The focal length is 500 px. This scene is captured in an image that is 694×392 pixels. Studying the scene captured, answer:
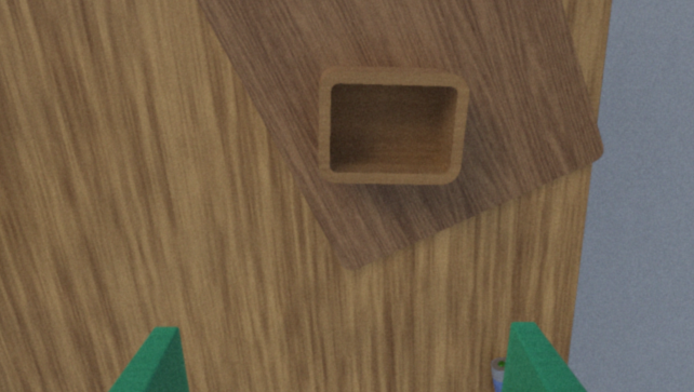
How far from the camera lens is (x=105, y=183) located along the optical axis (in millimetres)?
358

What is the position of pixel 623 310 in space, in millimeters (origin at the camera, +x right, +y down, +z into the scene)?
(725, 301, 1296)

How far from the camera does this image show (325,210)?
37.0 centimetres

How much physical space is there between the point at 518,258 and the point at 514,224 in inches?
1.20

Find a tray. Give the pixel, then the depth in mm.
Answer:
(391, 124), 348 mm

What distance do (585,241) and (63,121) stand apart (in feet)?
3.901

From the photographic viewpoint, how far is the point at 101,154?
35.2 centimetres

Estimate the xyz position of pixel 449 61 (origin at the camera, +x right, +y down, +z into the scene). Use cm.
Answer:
(6.9, -9.0, 33.9)

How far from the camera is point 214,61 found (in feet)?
1.101

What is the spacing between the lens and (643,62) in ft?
3.583

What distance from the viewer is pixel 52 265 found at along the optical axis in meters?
0.377

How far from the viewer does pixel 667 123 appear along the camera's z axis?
3.736 feet

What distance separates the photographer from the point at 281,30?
32.9cm

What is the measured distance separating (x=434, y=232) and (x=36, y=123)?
29.0 cm

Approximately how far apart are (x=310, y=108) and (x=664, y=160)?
3.685ft
